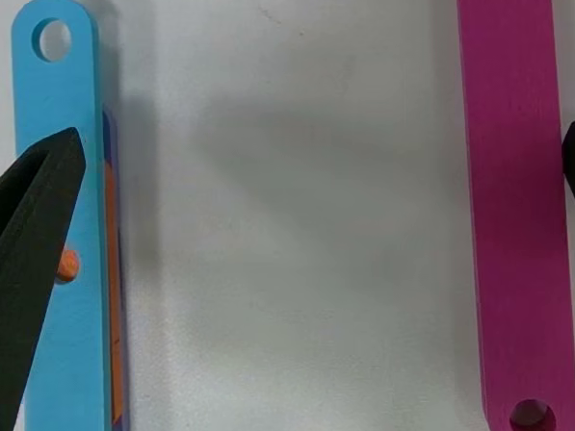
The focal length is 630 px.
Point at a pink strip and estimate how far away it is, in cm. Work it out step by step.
Pixel: (510, 147)
Endpoints: (467, 145), (562, 138)
Size in pixels = sqrt((562 - 467)^2 + (145 - 138)^2) = 95 px
True size ≈ 1.8 cm
Distance from the camera = focal length * true size / size in pixels = 630 * 1.8 / 95 = 11.9 cm
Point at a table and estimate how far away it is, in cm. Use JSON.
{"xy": [324, 135], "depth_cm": 13.9}
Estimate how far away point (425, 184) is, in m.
0.14
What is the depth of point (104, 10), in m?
0.15
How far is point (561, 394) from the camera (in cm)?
12.3
